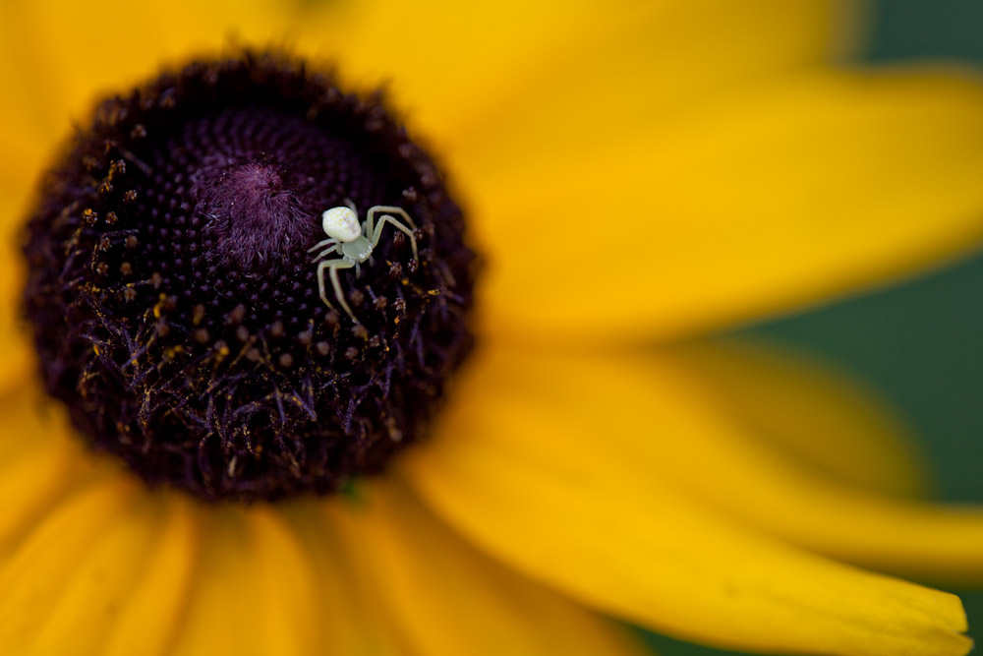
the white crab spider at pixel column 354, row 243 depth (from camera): 5.4 cm
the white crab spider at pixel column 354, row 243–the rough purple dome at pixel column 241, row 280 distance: 0.4 cm
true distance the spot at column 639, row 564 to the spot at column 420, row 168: 1.6 cm
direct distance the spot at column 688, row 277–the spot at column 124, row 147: 2.4 cm
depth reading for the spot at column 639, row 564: 5.7 cm
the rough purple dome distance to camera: 5.3 cm
